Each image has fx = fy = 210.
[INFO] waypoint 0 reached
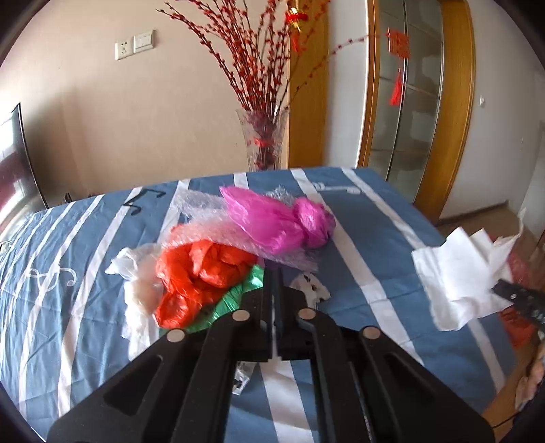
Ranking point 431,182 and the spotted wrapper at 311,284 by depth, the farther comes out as point 431,182.
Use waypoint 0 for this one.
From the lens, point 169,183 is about 44 cm away.
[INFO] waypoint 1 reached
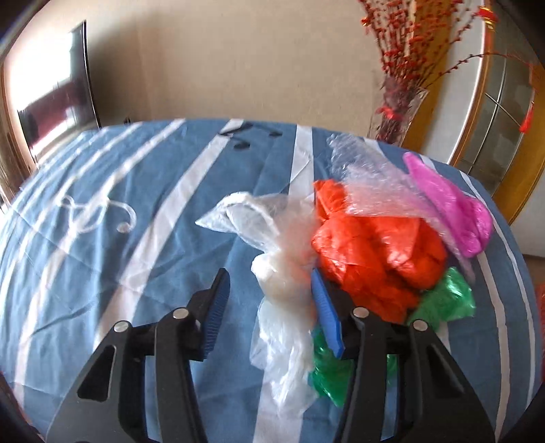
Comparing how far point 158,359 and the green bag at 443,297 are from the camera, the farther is the green bag at 443,297.
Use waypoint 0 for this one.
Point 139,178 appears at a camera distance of 78 cm.
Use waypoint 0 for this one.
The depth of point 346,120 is 79 cm.
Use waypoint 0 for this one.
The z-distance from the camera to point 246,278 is 21 cm.
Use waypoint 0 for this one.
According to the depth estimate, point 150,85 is 56 cm from the camera.
